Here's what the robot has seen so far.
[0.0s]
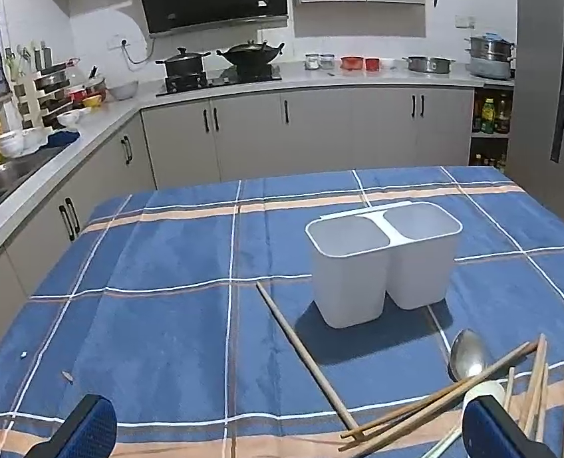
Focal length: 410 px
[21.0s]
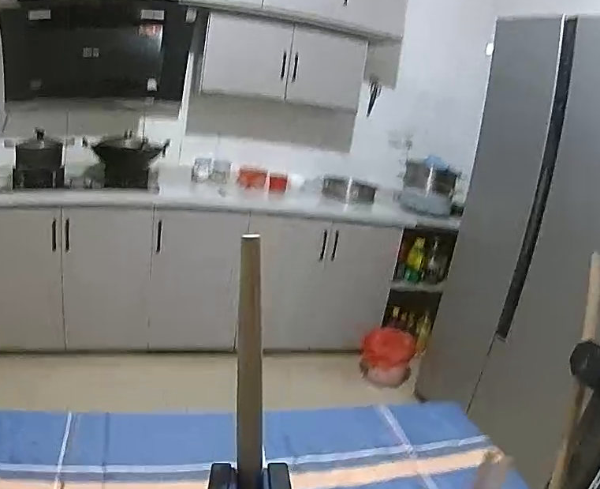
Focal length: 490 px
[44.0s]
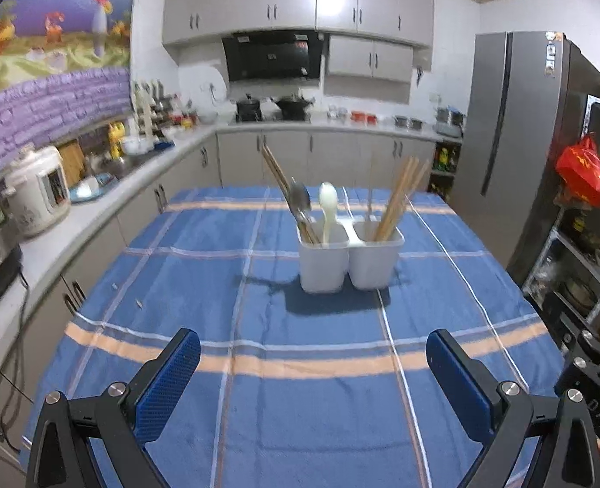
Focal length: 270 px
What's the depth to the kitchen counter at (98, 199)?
Roughly 84.2 cm.

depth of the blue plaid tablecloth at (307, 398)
Roughly 26.7 cm.

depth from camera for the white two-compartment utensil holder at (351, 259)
Roughly 38.6 cm.

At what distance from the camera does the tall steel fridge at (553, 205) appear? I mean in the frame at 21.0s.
Roughly 150.8 cm.

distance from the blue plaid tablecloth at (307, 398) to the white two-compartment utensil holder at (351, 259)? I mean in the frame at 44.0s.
Roughly 20.5 cm.

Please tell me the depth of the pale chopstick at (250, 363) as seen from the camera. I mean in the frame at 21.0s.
Roughly 10.4 cm.

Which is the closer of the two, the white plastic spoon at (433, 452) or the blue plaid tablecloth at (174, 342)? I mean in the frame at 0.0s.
The white plastic spoon.

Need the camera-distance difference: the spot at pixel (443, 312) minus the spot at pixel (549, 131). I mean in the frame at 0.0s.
Roughly -118.5 cm.

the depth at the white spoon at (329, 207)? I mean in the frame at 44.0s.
Roughly 40.7 cm.

